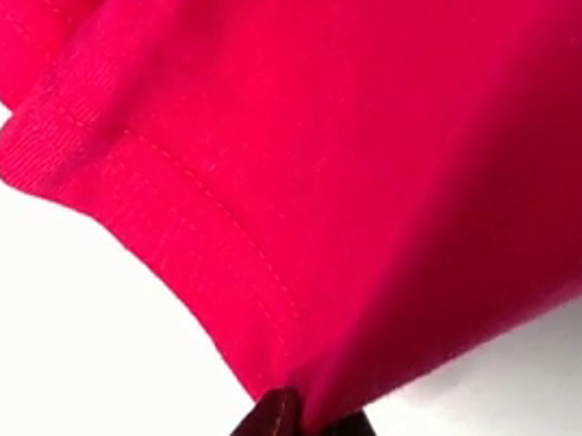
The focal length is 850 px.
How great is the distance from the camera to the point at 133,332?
224mm

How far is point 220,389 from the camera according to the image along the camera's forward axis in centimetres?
21.5

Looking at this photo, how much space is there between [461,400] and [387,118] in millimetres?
61

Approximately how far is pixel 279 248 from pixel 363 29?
0.050 metres

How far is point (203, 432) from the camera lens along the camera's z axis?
230 mm

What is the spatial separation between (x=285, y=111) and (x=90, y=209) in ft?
0.191

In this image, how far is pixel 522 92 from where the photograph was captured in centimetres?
13.2

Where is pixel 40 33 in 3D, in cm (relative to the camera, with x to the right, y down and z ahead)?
(-5.1, -3.7, 18.3)

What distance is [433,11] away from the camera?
5.38 inches

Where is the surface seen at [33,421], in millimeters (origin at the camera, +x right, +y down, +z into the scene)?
(-86, 69, 284)

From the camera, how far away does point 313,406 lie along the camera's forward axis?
137 mm

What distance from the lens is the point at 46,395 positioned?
270 millimetres

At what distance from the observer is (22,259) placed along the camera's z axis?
235 millimetres

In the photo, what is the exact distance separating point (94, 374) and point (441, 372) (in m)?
0.117

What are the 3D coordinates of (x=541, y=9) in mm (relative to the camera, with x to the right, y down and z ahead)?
(37, -30, 126)

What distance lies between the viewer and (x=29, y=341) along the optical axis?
10.13 inches
